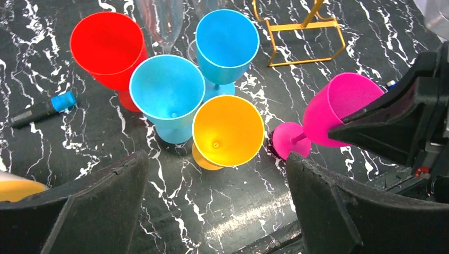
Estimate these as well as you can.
1. The marker seen at [45, 108]: how far in front of the fingers, along the direction the hand points? Reply in plain English.
Looks like 19.0 cm.
2. How far past the fingertips, in the pointing direction, is the pink bowl seen at [351, 91]? Reply in plain English.
Estimated 14.7 cm.
3. Nearest to the fingers out of the red cup seen at [108, 48] and the yellow cup seen at [228, 132]? Reply in plain English.
The yellow cup is closer.
4. Estimate the left/right move needed to align the gripper with the marker seen at [45, 108]. Reply in plain English.
Approximately 29.4 cm to the left.
5. Could you tell me how far to the left or right the pink bowl seen at [351, 91] is from the fingers? Reply in plain English.
From here, 17.4 cm to the right.
